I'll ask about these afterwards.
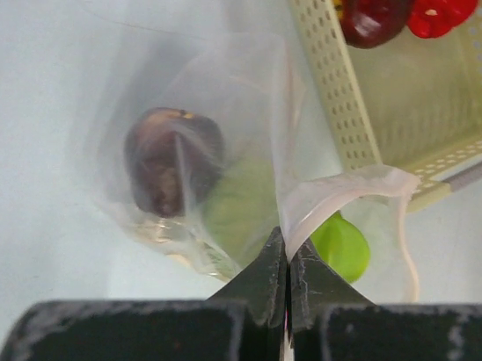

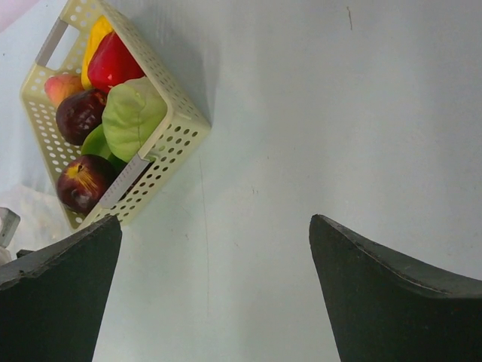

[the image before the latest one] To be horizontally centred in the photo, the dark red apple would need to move left.
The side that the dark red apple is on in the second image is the left.
